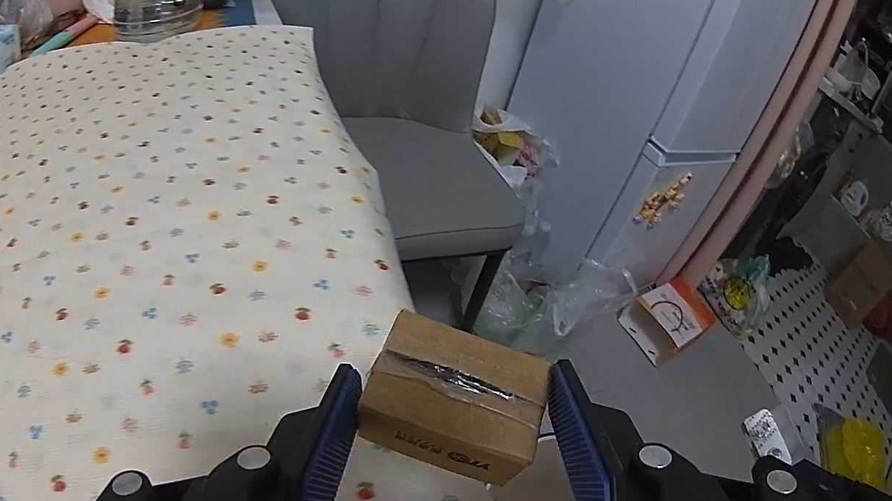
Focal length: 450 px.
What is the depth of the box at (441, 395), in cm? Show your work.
Physical size ≈ 4.5 cm
Endpoints: (371, 369), (538, 431)
Size in the image = √((538 - 371)² + (431 - 369)²) = 178 px
Distance from the camera = focal length · physical size / size in the image = 450 · 4.5 / 178 = 11.4 cm
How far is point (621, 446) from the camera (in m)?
0.079
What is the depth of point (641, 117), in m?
0.902
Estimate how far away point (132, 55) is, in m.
0.359
